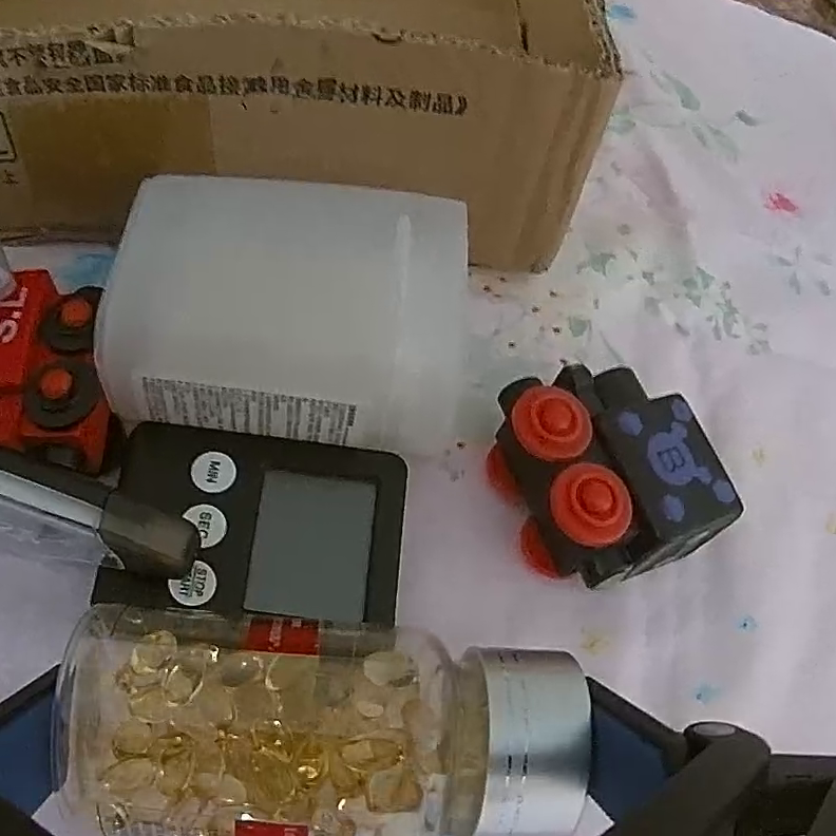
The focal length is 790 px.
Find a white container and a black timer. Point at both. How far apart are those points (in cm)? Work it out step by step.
White container: at (261, 305), depth ~ 16.9 cm
Black timer: at (302, 524), depth ~ 18.3 cm
Gap in the image plane ~ 4.9 cm
Depth gap = 18.3 - 16.9 = 1.4 cm
Total distance = sqrt(gap in the image plane**2 + depth gap**2) = sqrt(4.9**2 + 1.4**2) = 5.1 cm
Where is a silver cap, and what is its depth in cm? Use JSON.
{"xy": [537, 690], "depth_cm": 11.8}
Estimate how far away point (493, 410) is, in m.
0.207
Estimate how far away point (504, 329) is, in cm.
21.8
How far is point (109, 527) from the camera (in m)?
0.158
